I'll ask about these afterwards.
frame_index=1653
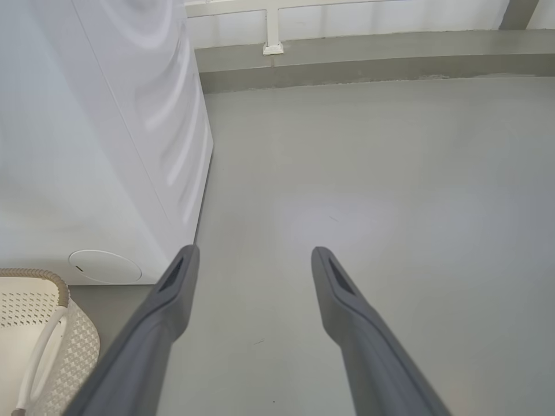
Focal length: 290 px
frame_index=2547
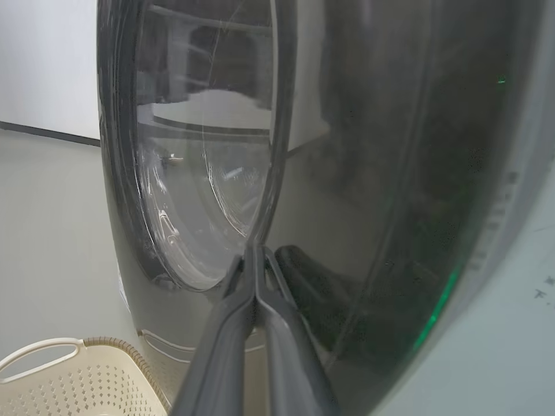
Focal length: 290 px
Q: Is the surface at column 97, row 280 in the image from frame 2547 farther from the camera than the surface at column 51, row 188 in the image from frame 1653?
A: Yes
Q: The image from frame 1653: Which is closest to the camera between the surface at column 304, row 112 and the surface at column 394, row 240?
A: surface at column 394, row 240
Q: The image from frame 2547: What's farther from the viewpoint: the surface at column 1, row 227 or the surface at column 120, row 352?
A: surface at column 1, row 227
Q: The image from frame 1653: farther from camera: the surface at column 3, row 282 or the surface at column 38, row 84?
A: surface at column 3, row 282
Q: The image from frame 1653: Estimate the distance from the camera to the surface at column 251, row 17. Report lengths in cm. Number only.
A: 90.2
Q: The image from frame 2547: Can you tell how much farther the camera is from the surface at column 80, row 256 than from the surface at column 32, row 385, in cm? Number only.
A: 32.0
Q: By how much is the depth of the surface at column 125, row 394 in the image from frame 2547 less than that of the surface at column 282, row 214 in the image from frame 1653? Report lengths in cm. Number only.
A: 21.5
